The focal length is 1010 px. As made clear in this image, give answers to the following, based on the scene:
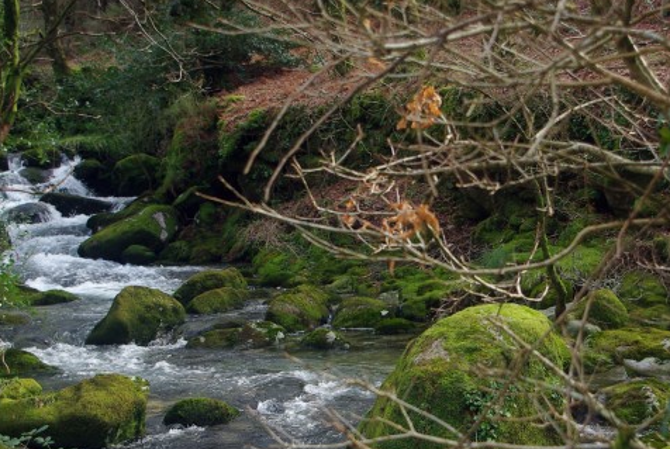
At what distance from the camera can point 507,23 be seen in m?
2.75

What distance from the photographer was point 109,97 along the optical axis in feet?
76.1

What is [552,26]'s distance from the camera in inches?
97.4

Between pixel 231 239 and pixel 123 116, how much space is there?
5.17m

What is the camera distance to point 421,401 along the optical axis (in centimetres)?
779

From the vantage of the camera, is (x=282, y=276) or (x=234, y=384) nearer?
(x=234, y=384)

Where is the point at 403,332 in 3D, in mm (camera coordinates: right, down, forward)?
(977, 1548, 14263)

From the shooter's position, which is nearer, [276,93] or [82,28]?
[276,93]

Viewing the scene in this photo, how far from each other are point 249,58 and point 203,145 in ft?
7.56

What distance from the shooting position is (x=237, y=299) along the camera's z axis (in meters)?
16.4

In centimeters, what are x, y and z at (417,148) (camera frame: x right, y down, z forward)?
(30, -27, 363)

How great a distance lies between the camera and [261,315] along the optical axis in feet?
51.3

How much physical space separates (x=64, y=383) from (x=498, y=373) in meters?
10.0

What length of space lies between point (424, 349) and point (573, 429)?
5.65 m

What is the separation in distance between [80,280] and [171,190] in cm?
412

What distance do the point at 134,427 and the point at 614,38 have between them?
26.9 feet

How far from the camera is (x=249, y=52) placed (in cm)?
2194

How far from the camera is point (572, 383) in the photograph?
2648 mm

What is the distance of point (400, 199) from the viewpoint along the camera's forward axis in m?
3.91

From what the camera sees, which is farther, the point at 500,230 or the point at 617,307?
the point at 500,230

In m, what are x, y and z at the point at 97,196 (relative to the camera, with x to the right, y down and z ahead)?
(-5.37, -0.60, 23.73)

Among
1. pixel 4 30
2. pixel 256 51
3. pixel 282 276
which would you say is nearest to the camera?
pixel 4 30

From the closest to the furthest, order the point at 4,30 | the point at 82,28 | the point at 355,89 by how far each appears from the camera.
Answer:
the point at 355,89 < the point at 4,30 < the point at 82,28
